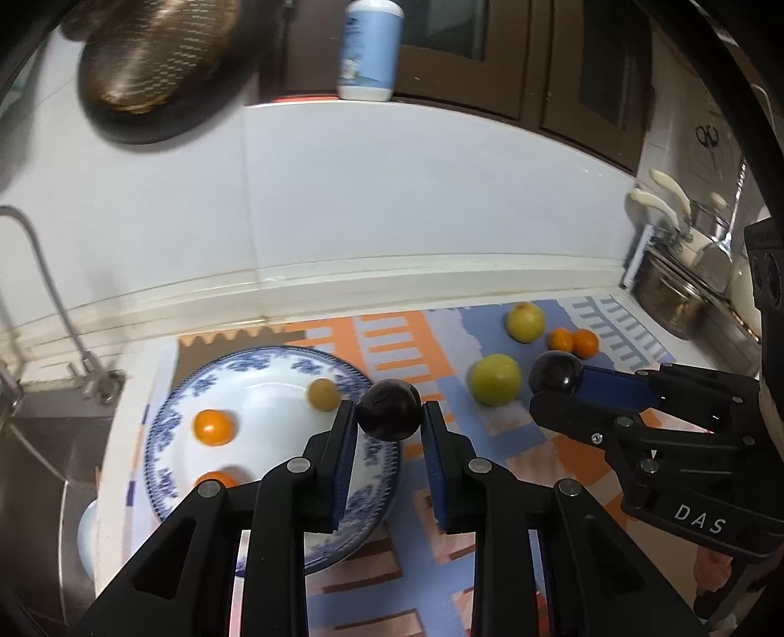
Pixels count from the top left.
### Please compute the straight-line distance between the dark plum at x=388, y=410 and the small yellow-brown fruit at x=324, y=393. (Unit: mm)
146 mm

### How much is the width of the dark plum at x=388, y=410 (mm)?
26 mm

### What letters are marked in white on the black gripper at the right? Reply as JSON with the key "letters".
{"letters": "DAS"}

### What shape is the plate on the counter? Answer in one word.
Round

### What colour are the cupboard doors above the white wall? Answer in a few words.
Dark brown

